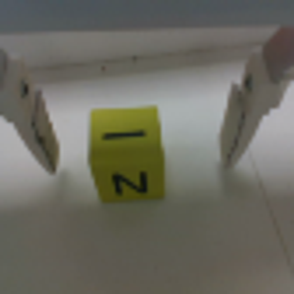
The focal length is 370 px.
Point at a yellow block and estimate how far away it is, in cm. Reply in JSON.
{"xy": [127, 159], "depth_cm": 16.6}
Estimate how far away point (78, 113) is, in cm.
22.7
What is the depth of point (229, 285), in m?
0.17
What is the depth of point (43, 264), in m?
0.17
